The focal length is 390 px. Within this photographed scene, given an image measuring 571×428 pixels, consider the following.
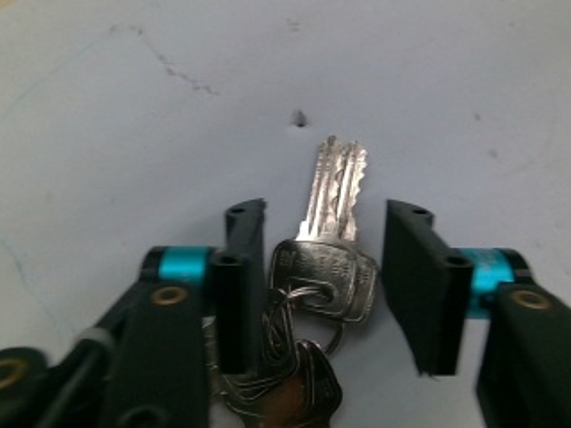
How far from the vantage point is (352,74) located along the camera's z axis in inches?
4.87

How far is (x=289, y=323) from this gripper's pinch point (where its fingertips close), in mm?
25

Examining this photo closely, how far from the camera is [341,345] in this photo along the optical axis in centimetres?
10.7

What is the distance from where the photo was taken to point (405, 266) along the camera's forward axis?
82 mm

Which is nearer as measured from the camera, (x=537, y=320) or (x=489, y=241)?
(x=537, y=320)

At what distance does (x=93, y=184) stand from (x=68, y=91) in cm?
3.3

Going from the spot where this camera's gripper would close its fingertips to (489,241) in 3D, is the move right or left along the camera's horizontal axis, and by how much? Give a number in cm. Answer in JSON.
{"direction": "right", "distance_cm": 4.9}

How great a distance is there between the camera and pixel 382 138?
0.119 m

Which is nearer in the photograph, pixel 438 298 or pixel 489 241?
pixel 438 298

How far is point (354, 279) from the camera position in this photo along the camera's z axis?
0.108 metres

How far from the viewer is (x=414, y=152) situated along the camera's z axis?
11.8 cm

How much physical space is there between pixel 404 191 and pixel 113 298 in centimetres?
9.0

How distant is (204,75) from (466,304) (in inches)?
3.98

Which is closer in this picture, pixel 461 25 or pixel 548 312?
pixel 548 312

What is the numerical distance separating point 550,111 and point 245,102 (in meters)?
0.096

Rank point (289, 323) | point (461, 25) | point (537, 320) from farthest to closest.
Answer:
1. point (461, 25)
2. point (289, 323)
3. point (537, 320)

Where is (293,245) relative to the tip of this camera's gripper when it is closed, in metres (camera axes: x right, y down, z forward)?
(-0.008, 0.001, -0.003)

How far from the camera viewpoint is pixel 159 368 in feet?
0.174

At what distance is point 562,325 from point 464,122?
77 mm

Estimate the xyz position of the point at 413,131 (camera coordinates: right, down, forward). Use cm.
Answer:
(4.0, -2.6, 12.0)

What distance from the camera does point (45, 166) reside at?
0.119m

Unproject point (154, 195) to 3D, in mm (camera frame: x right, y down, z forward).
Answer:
(-39, -6, 117)

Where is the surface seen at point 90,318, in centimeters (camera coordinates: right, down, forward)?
(-5.6, 3.0, 11.0)

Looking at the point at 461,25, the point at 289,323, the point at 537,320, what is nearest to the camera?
the point at 537,320

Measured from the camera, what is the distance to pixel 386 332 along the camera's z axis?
108mm

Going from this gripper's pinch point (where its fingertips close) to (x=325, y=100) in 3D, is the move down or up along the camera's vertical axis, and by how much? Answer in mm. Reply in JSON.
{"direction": "up", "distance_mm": 43}

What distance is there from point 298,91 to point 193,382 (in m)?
0.096
